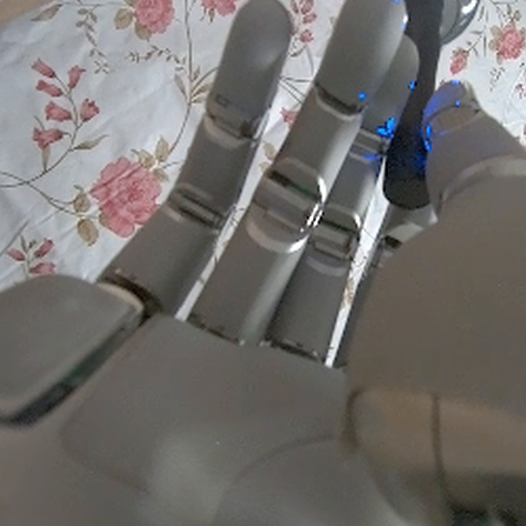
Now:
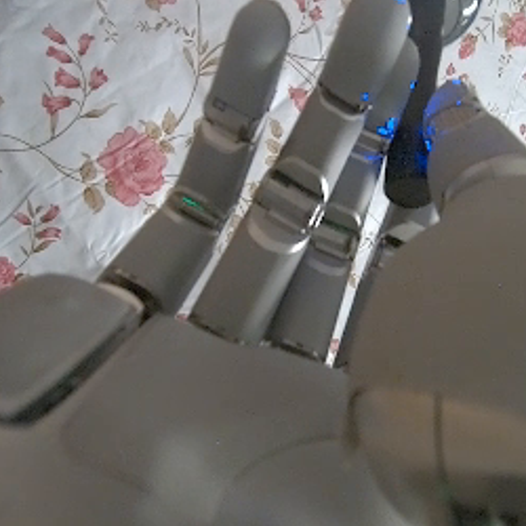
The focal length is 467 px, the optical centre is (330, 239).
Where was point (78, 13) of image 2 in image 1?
[68, 46]
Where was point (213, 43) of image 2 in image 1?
[205, 68]
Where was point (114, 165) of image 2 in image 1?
[108, 196]
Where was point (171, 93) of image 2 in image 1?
[163, 122]
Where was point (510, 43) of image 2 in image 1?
[501, 55]
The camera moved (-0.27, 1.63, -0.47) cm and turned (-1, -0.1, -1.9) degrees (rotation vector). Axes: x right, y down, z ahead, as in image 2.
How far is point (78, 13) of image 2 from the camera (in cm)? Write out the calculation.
Match in image 1: (68, 46)
Lens distortion: small, but non-square pixels can throw off triangulation
Depth ≈ 54.2 cm
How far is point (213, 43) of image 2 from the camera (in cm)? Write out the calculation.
Match in image 1: (205, 68)
Lens distortion: small, but non-square pixels can throw off triangulation
Depth ≈ 61.8 cm
